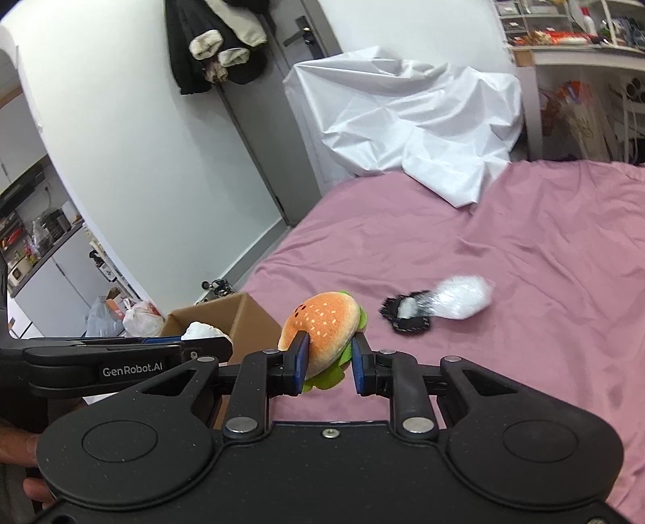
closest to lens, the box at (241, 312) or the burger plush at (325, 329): the burger plush
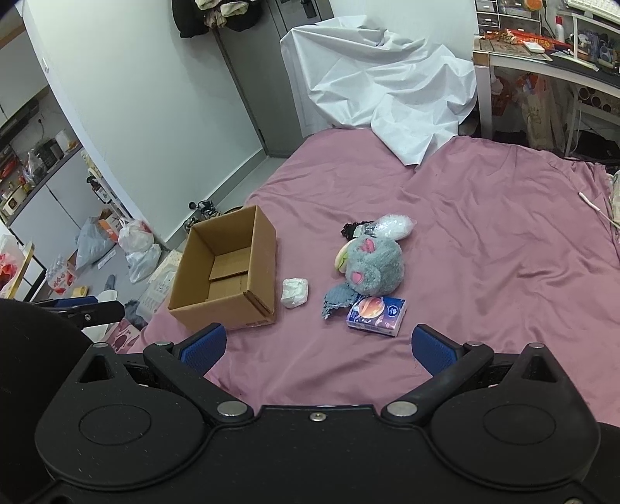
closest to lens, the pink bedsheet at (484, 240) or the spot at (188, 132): the pink bedsheet at (484, 240)
